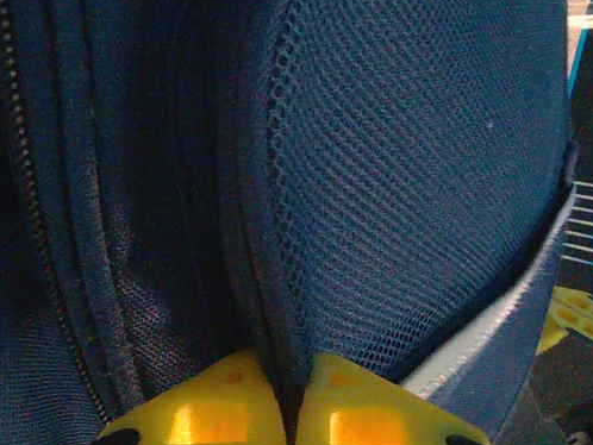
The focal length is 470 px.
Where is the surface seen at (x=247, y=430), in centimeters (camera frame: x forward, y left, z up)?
(7.0, 0.7, -3.1)

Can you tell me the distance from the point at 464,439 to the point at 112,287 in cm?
6.8

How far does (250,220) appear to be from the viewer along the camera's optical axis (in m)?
0.079

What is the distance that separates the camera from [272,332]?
8.4 centimetres

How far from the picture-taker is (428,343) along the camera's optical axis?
0.412ft

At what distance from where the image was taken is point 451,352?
0.420ft

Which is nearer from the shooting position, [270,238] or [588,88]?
[270,238]

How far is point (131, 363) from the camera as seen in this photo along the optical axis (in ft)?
0.324

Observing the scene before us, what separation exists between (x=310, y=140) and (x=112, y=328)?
55 millimetres

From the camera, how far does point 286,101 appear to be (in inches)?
3.10

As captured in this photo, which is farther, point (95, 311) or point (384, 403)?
point (95, 311)

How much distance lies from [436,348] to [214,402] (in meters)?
0.073

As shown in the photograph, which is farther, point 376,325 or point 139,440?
point 376,325

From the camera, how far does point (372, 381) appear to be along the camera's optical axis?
7.8 cm

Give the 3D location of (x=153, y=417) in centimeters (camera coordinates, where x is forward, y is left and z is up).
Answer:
(6.7, 2.1, -2.8)

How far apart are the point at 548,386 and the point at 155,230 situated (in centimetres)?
24.5

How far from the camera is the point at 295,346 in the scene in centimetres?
8.5
